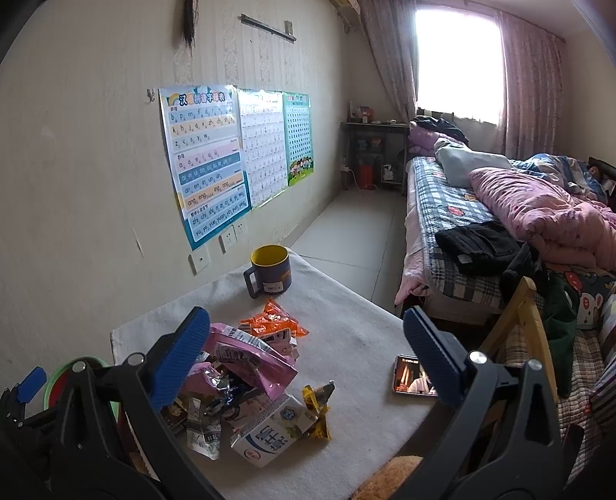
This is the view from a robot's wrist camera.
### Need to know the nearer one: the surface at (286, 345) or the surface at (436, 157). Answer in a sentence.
That's the surface at (286, 345).

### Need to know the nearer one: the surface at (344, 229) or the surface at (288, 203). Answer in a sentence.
That's the surface at (288, 203).

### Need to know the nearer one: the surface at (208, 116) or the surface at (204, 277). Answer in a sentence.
That's the surface at (208, 116).

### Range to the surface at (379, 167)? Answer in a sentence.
That's 7.8 ft.

